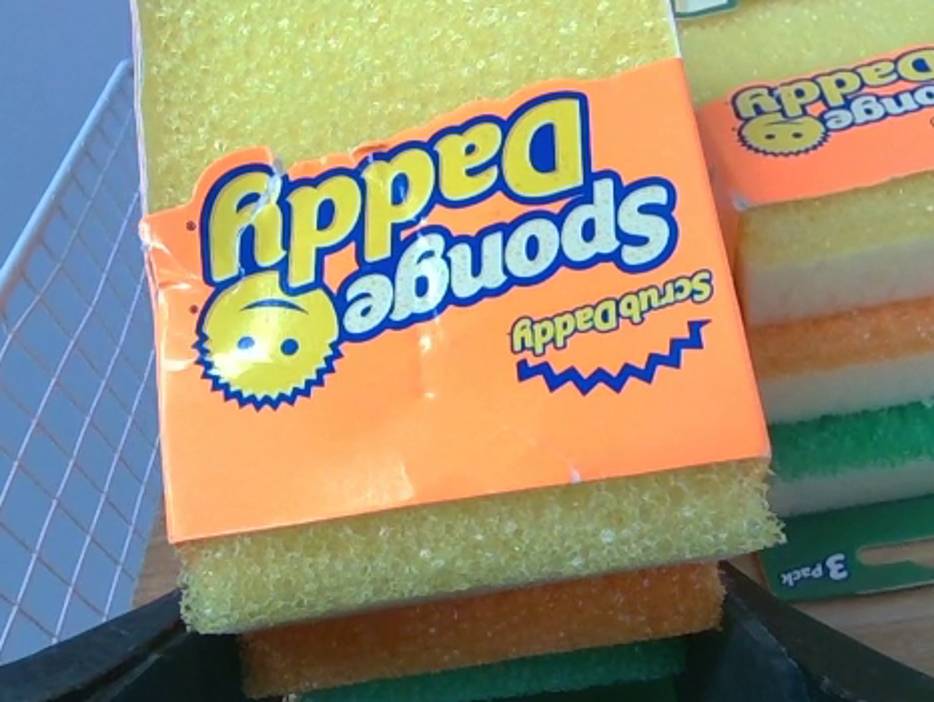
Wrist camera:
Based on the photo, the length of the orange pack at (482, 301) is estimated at 71 millimetres.
